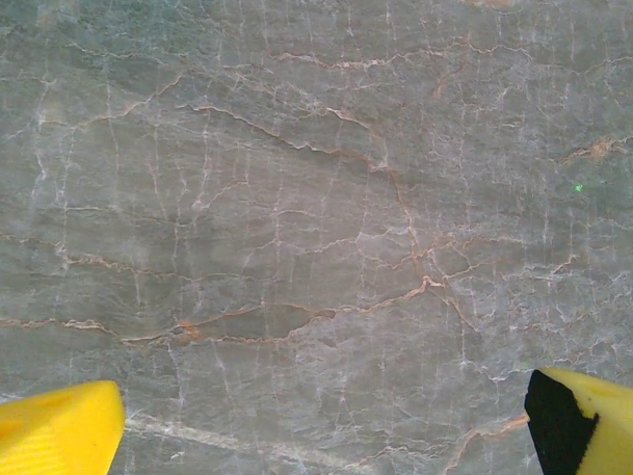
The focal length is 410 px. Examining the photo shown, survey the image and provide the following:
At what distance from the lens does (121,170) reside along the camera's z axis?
0.17 meters

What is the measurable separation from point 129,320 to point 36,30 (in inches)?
4.87

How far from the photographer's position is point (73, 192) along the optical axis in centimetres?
16.8

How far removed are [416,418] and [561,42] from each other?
241 mm

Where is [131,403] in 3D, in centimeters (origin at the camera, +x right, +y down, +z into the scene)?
(-8.0, 7.2, 17.5)

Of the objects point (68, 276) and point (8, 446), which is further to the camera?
point (68, 276)

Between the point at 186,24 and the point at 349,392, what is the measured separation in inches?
7.51

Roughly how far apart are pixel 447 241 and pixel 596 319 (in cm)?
12.4

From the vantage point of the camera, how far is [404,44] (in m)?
0.22

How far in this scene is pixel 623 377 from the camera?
26.8 centimetres

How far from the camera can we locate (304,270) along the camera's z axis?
199 millimetres

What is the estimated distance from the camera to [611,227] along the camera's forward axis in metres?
0.26

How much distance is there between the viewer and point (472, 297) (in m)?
0.23

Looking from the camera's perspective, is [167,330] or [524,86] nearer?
[167,330]

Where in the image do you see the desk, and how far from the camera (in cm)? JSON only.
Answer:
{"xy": [301, 198], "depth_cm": 19.9}

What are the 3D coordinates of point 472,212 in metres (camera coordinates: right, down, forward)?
(0.088, -0.014, 0.230)

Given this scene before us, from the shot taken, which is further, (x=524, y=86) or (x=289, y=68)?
(x=524, y=86)

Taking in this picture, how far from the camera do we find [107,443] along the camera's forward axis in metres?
0.09
